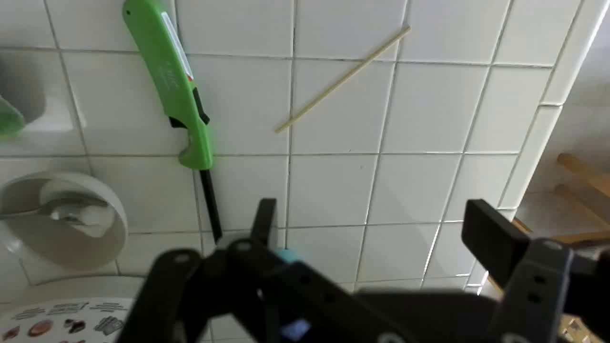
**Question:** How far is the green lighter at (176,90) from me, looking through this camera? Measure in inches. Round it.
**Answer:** About 13 in.

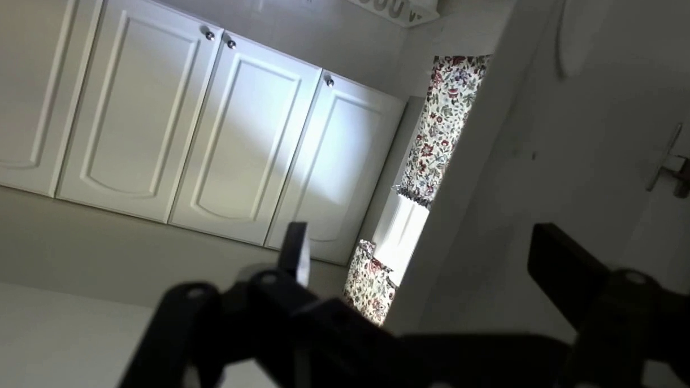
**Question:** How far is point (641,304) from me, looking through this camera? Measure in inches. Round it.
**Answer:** About 4 in.

